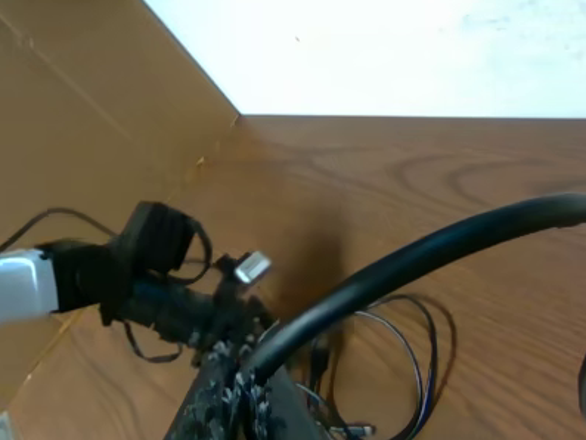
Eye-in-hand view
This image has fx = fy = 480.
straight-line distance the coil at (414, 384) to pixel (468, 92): 366 millimetres
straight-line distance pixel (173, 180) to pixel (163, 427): 560 millimetres
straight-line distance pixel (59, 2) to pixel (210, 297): 660 millimetres
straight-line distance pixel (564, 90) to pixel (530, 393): 319 millimetres
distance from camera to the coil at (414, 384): 480 millimetres
